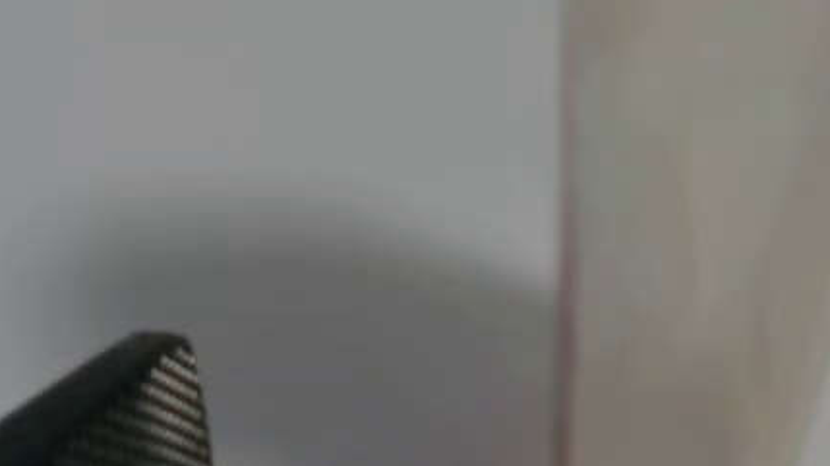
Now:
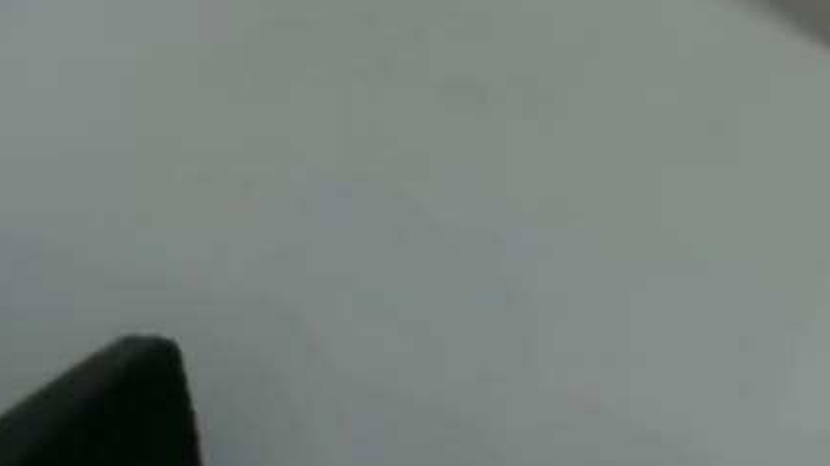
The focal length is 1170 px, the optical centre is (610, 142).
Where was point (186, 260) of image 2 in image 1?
out of view
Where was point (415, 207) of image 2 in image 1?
out of view
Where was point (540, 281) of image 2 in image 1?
out of view
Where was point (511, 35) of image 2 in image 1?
out of view
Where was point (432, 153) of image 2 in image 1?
out of view
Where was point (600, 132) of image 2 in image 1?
out of view
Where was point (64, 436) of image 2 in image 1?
on the gripper
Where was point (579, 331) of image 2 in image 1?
out of view
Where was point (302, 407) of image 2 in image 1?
out of view
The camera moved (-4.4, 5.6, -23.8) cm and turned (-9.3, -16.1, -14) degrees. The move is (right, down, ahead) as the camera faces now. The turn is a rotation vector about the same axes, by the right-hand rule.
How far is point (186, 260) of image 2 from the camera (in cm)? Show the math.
Match in image 1: out of view, so can't triangulate
Depth ≈ 38.4 cm
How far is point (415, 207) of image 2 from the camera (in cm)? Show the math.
Match in image 1: out of view, so can't triangulate
Depth ≈ 40.2 cm
